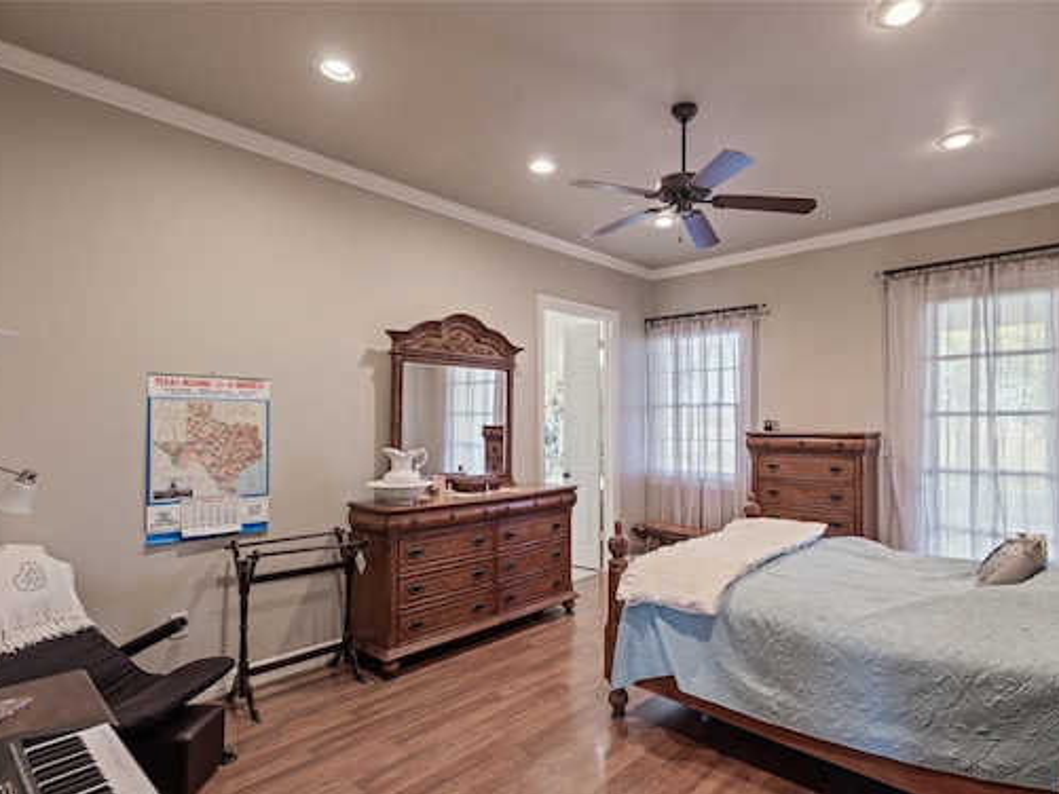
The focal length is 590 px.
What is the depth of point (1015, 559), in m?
2.561
